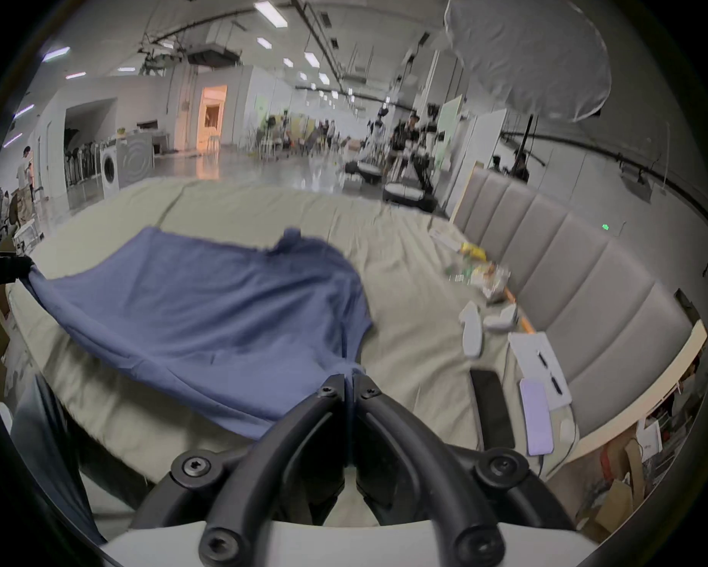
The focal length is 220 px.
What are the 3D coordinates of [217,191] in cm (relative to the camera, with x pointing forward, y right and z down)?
(77.1, -59.3, -40.1)

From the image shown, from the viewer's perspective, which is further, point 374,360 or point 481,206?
point 481,206

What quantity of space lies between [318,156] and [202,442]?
22.943 feet

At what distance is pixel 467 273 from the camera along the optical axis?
61.3cm

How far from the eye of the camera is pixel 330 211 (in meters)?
0.795

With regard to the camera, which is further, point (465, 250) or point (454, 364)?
point (465, 250)

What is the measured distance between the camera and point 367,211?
2.892ft

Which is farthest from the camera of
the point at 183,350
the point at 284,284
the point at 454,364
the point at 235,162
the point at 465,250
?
the point at 235,162

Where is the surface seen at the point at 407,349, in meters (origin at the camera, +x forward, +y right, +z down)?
(0.355, 0.093, 0.114)

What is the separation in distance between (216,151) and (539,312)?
7.576 meters

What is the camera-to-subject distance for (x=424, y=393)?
0.954 feet

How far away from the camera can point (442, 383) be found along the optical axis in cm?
31.1

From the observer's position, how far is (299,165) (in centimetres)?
437.1

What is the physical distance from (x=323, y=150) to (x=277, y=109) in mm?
2120

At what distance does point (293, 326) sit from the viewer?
0.341m

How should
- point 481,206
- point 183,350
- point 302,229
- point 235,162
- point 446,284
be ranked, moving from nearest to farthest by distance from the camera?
point 183,350 → point 446,284 → point 302,229 → point 481,206 → point 235,162

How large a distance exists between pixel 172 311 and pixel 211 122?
317.05 inches

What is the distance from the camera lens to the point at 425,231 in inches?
33.04

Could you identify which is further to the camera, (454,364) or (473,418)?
(454,364)

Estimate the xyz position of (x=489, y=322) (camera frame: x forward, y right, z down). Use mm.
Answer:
(446, 321, 92)

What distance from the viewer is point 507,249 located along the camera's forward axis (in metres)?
0.635

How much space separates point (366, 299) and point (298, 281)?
5.58 inches

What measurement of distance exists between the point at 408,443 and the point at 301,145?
23.984 feet
